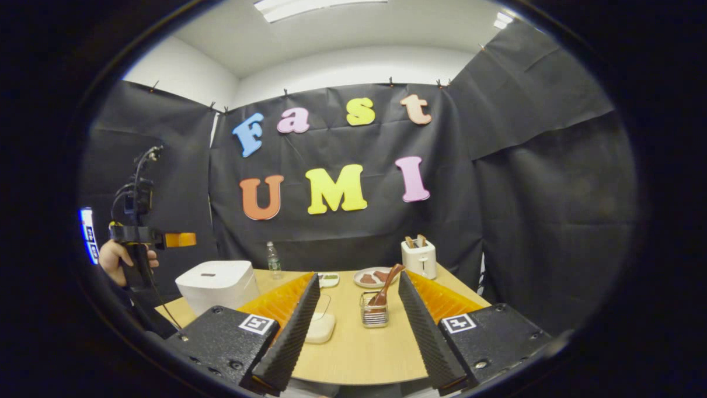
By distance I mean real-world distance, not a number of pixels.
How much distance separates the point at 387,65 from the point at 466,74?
822mm

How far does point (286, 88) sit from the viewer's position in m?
1.341

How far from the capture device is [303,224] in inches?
42.66

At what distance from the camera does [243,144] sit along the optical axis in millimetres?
1109

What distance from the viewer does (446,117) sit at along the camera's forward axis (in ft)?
3.628

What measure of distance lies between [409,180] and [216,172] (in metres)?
1.276

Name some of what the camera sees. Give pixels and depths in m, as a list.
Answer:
- holder (374, 315): 0.421 m
- cooker (218, 284): 0.389 m

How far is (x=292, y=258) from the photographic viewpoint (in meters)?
1.050

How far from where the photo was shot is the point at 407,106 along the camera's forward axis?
1.159 m

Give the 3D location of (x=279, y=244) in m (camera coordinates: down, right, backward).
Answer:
(0.315, -0.452, -1.057)

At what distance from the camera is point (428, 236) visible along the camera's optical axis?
3.374 feet

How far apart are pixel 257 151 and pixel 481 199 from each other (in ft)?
4.946

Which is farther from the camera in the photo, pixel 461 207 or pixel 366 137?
pixel 366 137

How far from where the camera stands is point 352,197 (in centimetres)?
109.4

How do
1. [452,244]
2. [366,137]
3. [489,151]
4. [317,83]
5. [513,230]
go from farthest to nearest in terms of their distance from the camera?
[317,83] > [366,137] > [452,244] > [489,151] > [513,230]

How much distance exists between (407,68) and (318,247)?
1884 millimetres

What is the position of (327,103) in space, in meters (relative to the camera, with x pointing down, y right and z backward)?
(-0.795, -0.192, -1.202)

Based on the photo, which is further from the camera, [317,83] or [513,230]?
[317,83]
